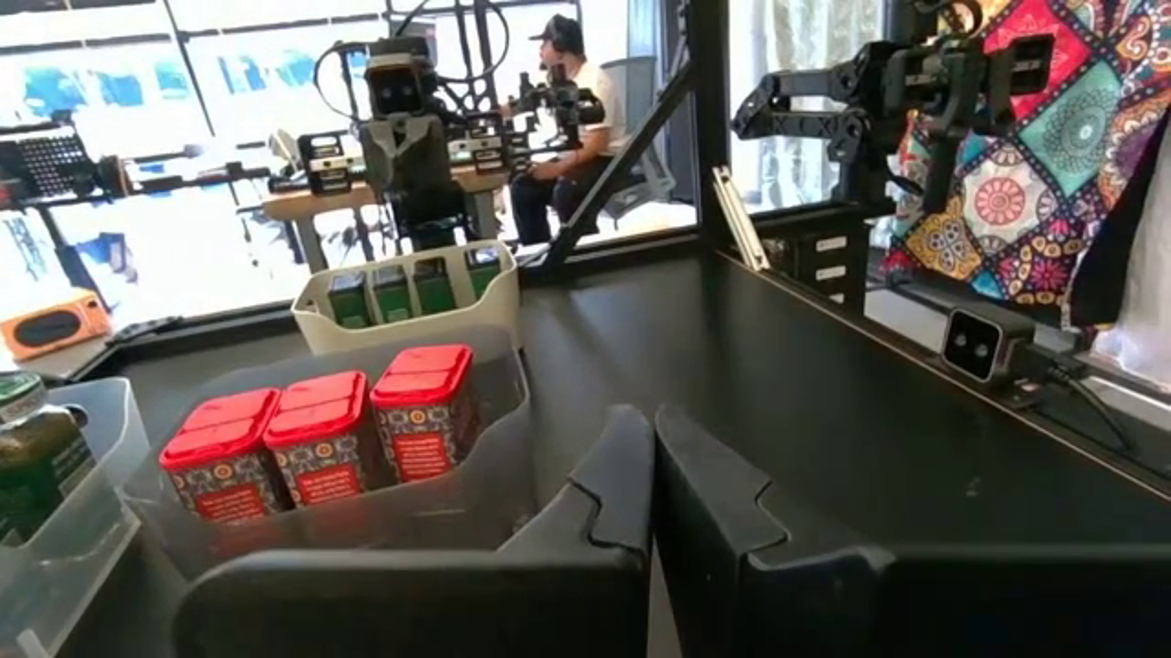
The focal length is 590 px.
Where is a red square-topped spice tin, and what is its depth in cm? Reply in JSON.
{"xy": [326, 456], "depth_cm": 31.1}
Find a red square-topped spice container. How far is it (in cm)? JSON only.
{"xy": [216, 465], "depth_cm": 30.2}
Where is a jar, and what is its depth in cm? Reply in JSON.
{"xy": [46, 457], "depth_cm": 33.0}
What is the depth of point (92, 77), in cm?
303.5
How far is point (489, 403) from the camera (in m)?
0.40
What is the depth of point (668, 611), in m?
0.25
